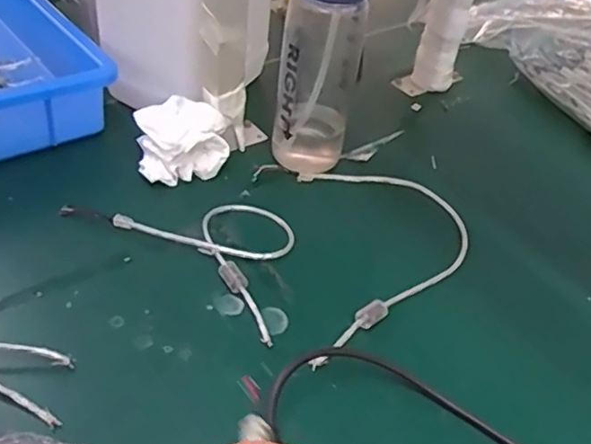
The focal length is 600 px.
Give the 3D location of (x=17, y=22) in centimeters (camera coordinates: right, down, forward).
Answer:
(-41.6, -29.8, 90.5)

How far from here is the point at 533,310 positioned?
52.7 centimetres

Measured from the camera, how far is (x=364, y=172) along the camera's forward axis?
647 mm

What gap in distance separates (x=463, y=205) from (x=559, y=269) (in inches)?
4.34

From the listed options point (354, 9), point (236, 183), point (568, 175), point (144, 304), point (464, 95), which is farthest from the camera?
point (464, 95)

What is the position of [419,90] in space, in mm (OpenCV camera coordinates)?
(158, -167, 763)

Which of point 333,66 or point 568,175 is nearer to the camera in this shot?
point 333,66

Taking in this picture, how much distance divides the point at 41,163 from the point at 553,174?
54.1 centimetres

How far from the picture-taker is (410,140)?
0.686 meters

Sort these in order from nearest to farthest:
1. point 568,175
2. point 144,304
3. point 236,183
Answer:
point 144,304, point 236,183, point 568,175

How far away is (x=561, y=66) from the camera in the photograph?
0.775 meters

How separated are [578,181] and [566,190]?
0.030 metres

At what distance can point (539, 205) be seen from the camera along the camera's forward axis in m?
0.632

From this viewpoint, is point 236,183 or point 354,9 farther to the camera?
point 236,183

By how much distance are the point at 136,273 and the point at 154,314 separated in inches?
1.75

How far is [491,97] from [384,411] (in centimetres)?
49.6

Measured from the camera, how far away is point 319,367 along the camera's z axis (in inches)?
17.75

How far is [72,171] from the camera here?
22.14 inches

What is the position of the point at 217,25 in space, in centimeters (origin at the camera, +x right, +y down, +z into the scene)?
(-7.0, -17.7, 54.5)

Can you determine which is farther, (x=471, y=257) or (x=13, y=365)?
(x=471, y=257)

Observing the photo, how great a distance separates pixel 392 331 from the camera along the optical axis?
48.9 centimetres

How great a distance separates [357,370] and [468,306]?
13.0 cm

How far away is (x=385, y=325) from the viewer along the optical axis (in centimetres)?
49.1
